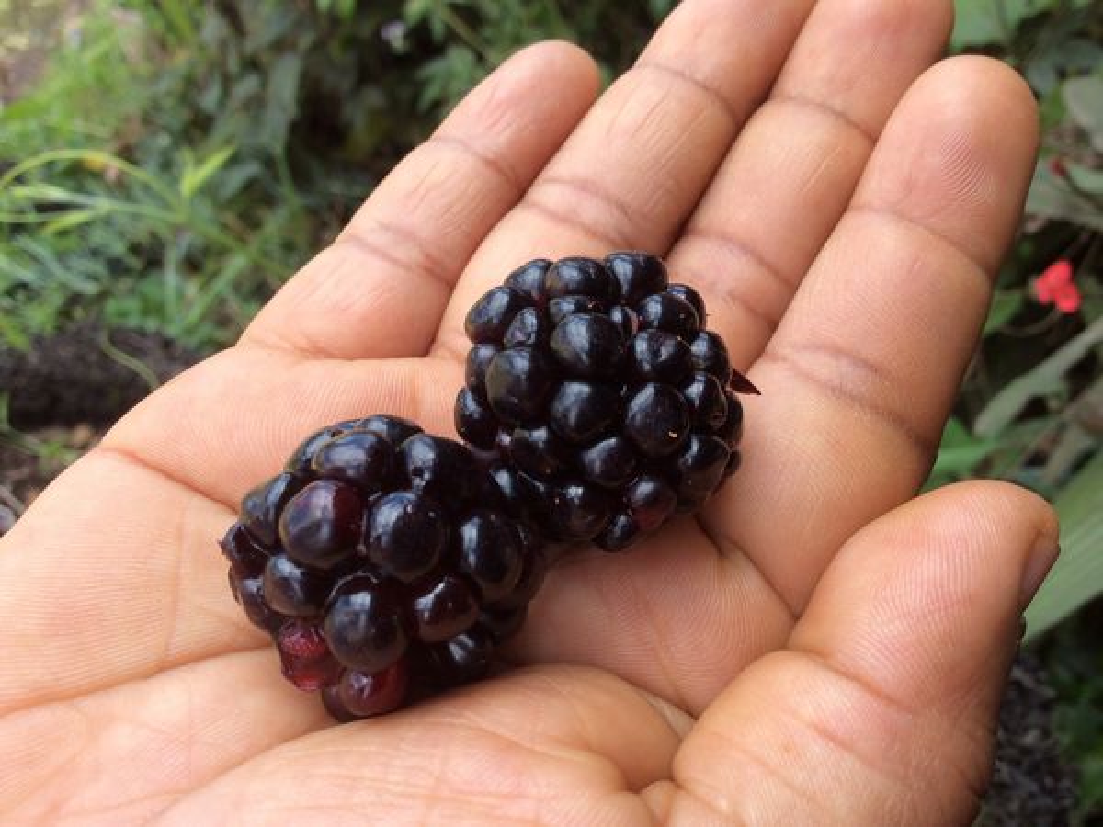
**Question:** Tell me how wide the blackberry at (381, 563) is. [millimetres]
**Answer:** Around 25 mm.

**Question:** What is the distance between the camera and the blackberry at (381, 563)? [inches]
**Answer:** Around 5.3 in.

